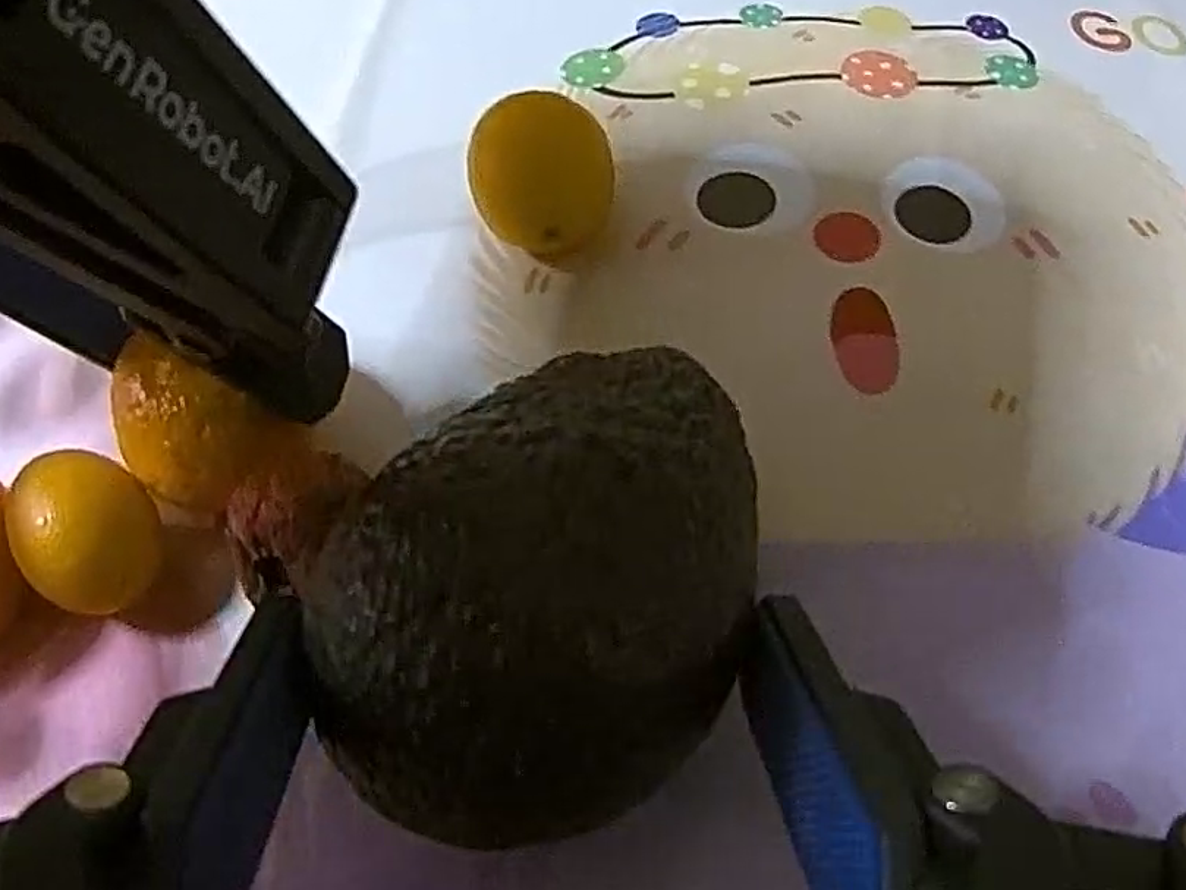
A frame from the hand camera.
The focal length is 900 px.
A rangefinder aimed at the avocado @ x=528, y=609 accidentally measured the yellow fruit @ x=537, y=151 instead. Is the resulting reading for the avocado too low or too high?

Too high

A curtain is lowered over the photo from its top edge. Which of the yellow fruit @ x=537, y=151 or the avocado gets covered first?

The yellow fruit

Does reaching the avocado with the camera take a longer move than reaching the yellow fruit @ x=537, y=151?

No

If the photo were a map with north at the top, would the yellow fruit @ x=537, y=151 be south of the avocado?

No

